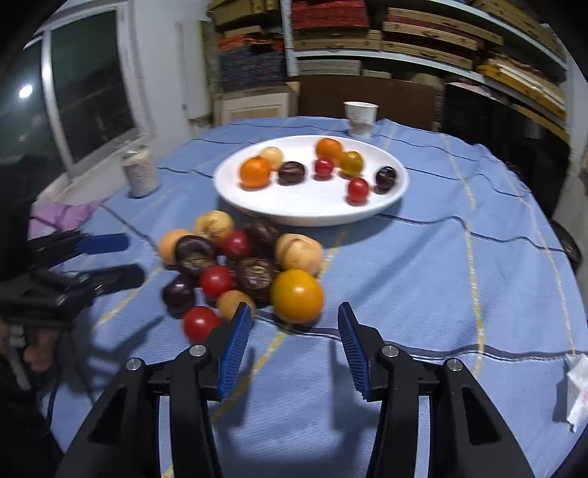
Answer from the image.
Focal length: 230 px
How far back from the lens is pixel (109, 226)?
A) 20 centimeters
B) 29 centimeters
B
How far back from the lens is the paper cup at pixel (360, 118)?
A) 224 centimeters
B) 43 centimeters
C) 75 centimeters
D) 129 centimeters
B
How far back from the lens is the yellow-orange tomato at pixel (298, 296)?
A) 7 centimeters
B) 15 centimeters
B
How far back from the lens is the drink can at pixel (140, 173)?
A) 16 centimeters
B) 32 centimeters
B
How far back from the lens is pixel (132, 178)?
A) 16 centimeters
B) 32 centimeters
B
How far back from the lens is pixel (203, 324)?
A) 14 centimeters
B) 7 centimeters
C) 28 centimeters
A
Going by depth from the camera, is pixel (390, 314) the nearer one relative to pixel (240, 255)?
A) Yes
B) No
A
